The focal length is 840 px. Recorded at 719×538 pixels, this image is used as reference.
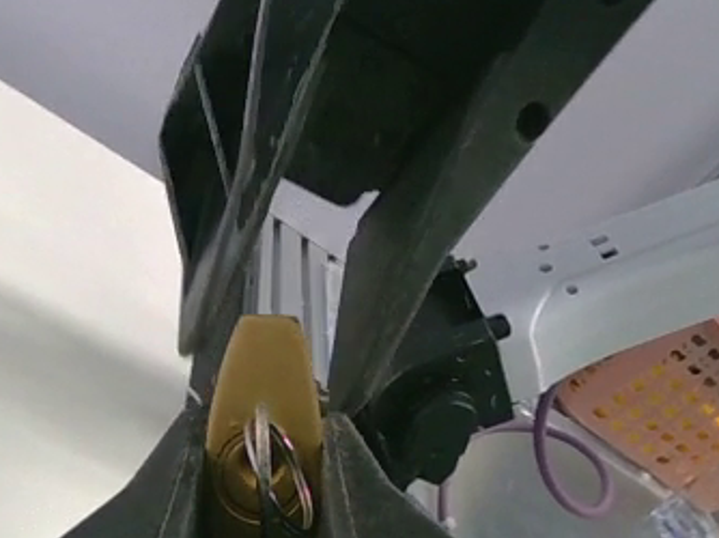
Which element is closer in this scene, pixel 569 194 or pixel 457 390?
pixel 457 390

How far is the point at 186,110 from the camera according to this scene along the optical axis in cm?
22.1

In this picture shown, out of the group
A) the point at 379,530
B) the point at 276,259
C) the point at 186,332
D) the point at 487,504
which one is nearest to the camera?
the point at 379,530

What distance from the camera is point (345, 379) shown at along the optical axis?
7.55 inches

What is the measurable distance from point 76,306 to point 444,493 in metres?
0.278

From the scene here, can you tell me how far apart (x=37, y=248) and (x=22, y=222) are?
23mm

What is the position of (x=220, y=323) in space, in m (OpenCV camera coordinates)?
(-0.030, 0.012, 0.179)

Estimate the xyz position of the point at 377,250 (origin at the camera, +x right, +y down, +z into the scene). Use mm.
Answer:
(4, -4, 210)

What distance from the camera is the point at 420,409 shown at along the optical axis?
394 mm

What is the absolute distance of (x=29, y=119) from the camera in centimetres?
59.1

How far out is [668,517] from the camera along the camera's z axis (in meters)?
0.820

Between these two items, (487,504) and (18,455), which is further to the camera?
(487,504)

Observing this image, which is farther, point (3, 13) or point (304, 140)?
point (3, 13)

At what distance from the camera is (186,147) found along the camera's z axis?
21.9 cm

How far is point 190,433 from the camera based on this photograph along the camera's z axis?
0.419 feet

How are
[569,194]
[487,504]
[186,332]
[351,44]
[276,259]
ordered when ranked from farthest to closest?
[569,194] > [276,259] > [487,504] > [351,44] > [186,332]

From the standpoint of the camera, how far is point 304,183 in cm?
23.9

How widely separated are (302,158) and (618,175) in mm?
581

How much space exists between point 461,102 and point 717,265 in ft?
0.820

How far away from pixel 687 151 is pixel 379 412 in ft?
1.558

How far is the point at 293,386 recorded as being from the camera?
0.123m

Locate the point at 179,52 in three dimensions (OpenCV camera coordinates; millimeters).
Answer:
(-143, -171, 664)

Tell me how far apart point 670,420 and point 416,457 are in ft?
1.678
